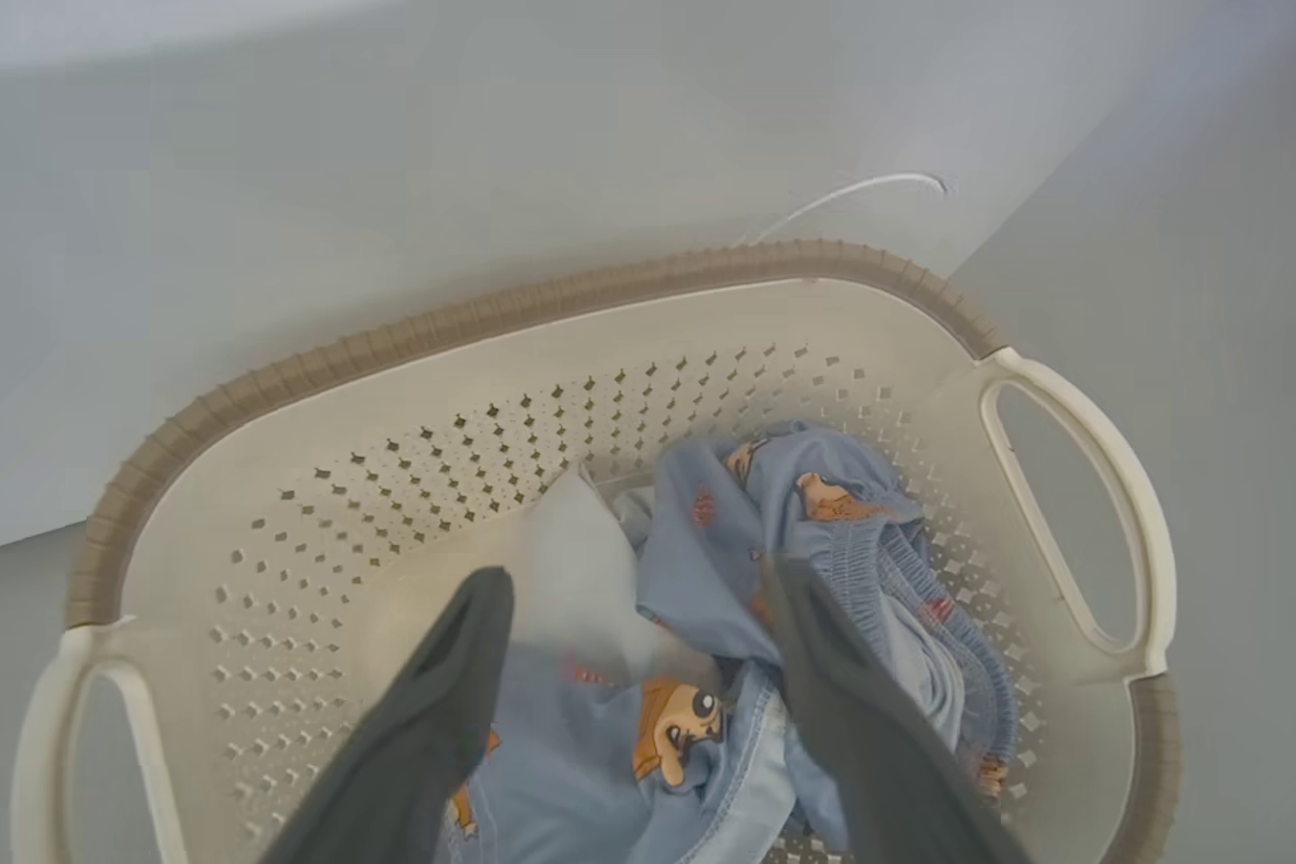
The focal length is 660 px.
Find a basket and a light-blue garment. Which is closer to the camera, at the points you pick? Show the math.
Basket: at (309, 503), depth ≈ 22.3 cm
Light-blue garment: at (722, 520), depth ≈ 26.8 cm
Depths: 22.3 < 26.8
Answer: basket
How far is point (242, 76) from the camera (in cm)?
12.5
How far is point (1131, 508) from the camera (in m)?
0.18
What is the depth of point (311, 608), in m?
0.25
